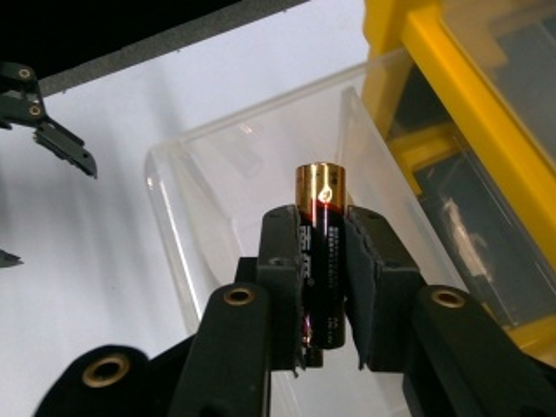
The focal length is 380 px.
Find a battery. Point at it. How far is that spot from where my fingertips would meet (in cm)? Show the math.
Where the fingertips would meet: pixel (312, 230), depth ≈ 11.2 cm
Battery: pixel (320, 178), depth ≈ 10.6 cm
Ahead = object depth - fingertip depth = 10.6 - 11.2 = -0.6 cm
Right of the fingertips ≈ 0.2 cm
Down from the fingertips ≈ -1.5 cm
Total distance = √(ahead² + right² + down²) = √((-0.6)² + 0.2² + (-1.5)²) = 1.6 cm
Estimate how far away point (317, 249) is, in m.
0.10
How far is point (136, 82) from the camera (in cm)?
39.4
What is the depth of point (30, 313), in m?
0.31
